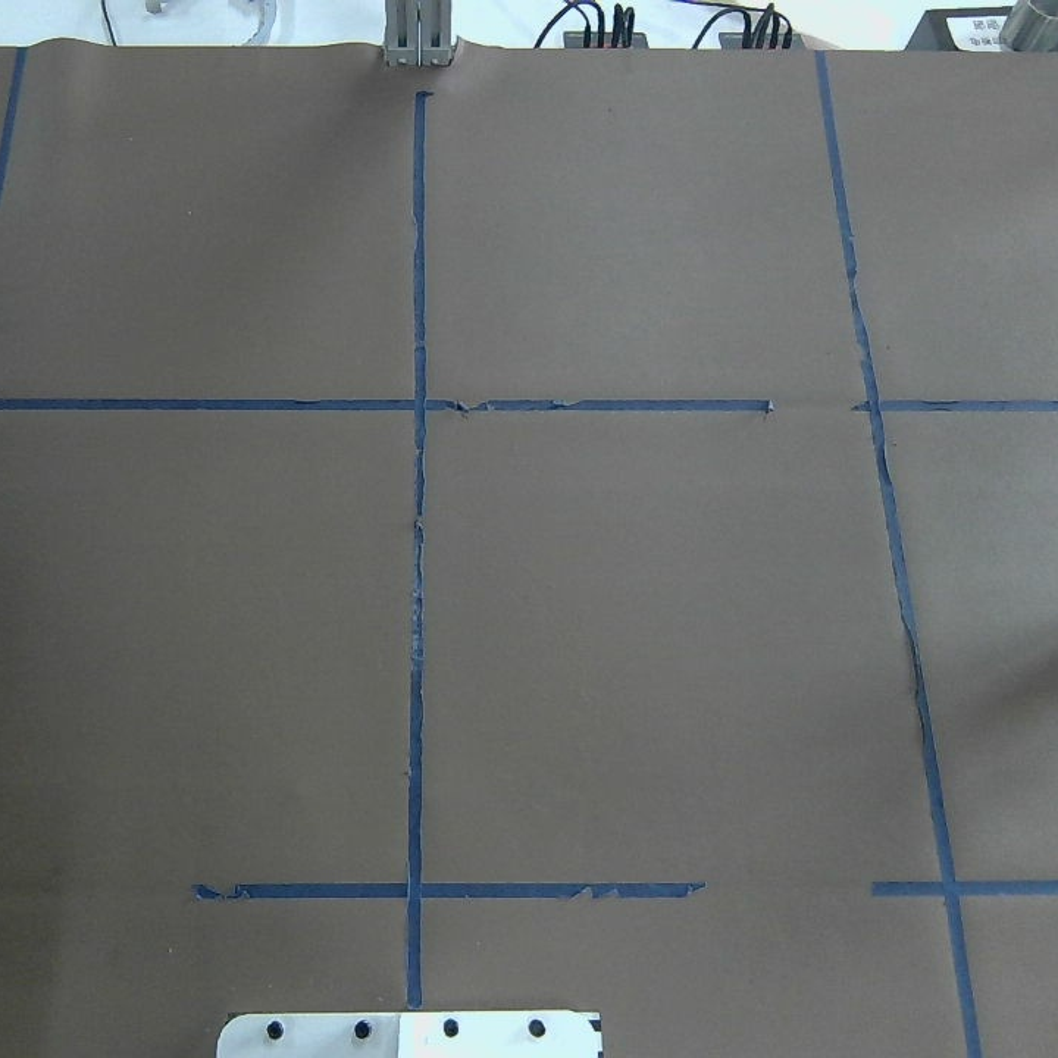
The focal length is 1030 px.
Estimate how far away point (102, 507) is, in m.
0.860
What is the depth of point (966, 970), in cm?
74.0
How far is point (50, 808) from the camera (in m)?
0.774
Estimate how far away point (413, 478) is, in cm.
86.7
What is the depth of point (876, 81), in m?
1.029
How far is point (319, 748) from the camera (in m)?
0.793
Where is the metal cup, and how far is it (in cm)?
(1033, 25), 107.6 cm
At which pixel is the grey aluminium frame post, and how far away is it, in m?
(416, 33), 0.994 m
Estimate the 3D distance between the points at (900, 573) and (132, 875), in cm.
65.1
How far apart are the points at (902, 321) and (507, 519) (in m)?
0.413
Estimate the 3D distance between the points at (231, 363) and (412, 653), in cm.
30.8
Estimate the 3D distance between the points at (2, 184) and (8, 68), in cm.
14.2
